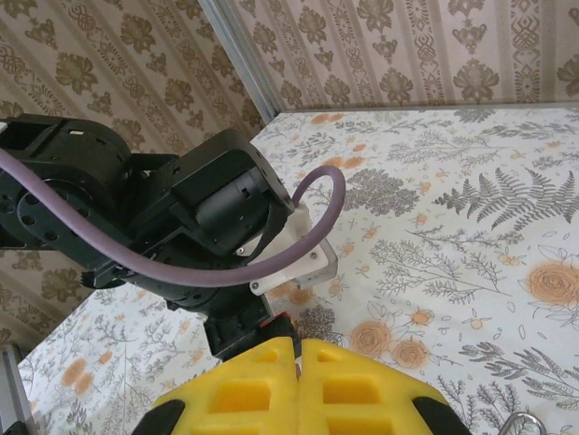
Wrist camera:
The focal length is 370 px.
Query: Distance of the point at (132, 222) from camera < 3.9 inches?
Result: Nope
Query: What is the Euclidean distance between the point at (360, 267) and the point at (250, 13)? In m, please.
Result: It's about 0.614 metres.
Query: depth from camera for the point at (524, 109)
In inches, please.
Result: Depth: 19.5 inches.
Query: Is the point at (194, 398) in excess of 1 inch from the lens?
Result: Yep
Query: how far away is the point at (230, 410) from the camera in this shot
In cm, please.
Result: 7.3 centimetres from the camera.
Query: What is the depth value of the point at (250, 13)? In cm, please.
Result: The point at (250, 13) sits about 76.3 centimetres away.
